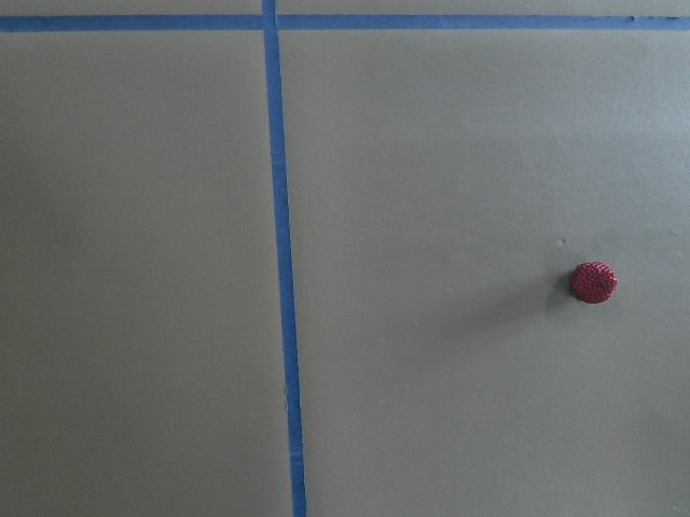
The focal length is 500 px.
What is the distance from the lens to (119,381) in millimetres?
335

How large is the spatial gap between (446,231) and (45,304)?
0.273 metres

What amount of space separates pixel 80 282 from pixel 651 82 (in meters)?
0.429

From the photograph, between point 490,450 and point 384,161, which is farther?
point 490,450

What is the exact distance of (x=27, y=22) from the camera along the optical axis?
312mm

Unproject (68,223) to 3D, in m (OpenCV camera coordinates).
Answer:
(-0.179, -0.025, 0.324)

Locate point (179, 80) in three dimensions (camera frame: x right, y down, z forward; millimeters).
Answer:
(-108, -118, 326)

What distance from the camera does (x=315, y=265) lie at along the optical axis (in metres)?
0.347

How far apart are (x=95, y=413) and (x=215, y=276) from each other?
12.1 cm

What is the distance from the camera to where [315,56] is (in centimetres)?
33.7

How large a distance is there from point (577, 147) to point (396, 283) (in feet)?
0.547

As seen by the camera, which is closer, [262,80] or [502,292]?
[262,80]

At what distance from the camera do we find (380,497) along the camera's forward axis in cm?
36.5

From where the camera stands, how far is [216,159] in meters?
0.333

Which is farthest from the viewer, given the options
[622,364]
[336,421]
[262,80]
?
[622,364]

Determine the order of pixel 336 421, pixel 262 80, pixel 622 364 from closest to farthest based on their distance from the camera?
pixel 262 80, pixel 336 421, pixel 622 364

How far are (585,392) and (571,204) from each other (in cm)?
14.3

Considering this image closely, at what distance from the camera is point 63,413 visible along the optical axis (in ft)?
1.088

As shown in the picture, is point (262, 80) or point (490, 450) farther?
point (490, 450)

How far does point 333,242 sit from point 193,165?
106 millimetres

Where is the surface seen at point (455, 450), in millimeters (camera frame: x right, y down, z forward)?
(81, 140, 370)

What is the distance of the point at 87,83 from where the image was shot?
31.9 centimetres

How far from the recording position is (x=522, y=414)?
1.230 ft
